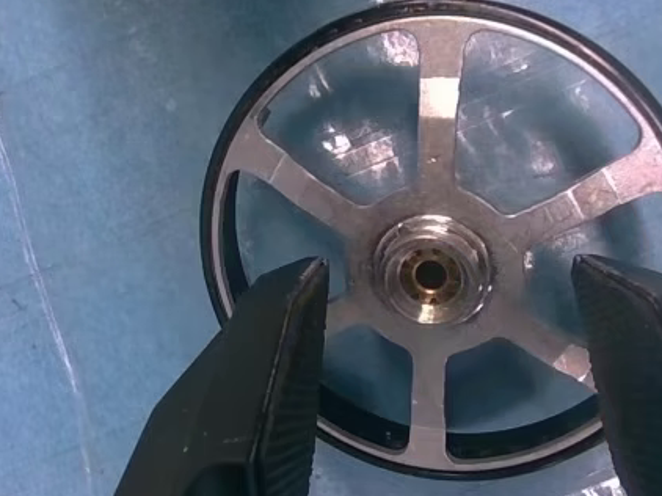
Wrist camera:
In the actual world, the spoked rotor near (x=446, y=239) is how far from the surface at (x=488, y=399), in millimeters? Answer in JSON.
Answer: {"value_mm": 41}
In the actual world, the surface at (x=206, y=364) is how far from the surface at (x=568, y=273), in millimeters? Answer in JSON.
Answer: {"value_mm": 76}
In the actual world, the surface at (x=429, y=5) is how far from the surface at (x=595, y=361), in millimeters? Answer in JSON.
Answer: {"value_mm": 64}
